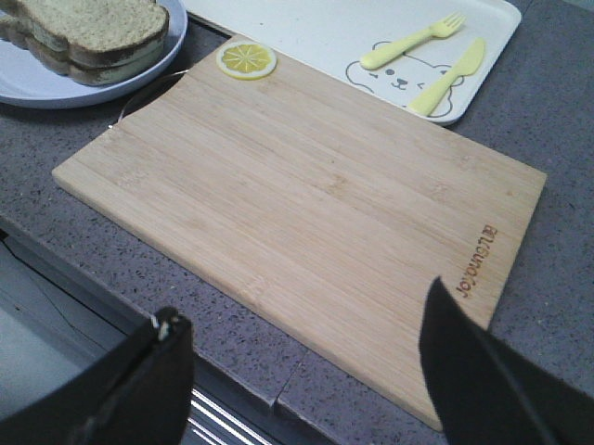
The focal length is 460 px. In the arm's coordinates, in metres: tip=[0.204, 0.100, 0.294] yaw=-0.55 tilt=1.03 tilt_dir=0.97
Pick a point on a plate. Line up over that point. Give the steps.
Plate: at (30, 85)
Where the gripper would land: below the image
Error right in the image ≈ -0.237 m
Error up in the image ≈ 0.314 m
Image right, in the arm's axes = (cos(yaw), sin(yaw)) = (cos(-0.55), sin(-0.55)) = (0.853, -0.523)
Image up, in the arm's axes = (-sin(yaw), cos(yaw)) = (0.523, 0.853)
Move = error right × image right + error up × image up = -0.237 × (0.853, -0.523) + 0.314 × (0.523, 0.853) = (-0.038, 0.392) m
Goal = tip + move = (0.204, 0.100) + (-0.038, 0.392) = (0.166, 0.492) m
Length of the move = √((-0.038)² + 0.392²) = 0.394 m
Already lined up (within 0.02 m)? 0.394 ≥ 0.02, so no
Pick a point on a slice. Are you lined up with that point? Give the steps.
Slice: at (244, 59)
Where the gripper would land: below the image
Error right in the image ≈ -0.040 m
Error up in the image ≈ 0.348 m
Image right, in the arm's axes = (cos(yaw), sin(yaw)) = (cos(-0.55), sin(-0.55)) = (0.853, -0.523)
Image up, in the arm's axes = (-sin(yaw), cos(yaw)) = (0.523, 0.853)
Move = error right × image right + error up × image up = -0.040 × (0.853, -0.523) + 0.348 × (0.523, 0.853) = (0.148, 0.318) m
Goal = tip + move = (0.204, 0.100) + (0.148, 0.318) = (0.352, 0.418) m
Length of the move = √(0.148² + 0.318²) = 0.351 m
Lined up (within 0.02 m)? 0.351 ≥ 0.02, so no
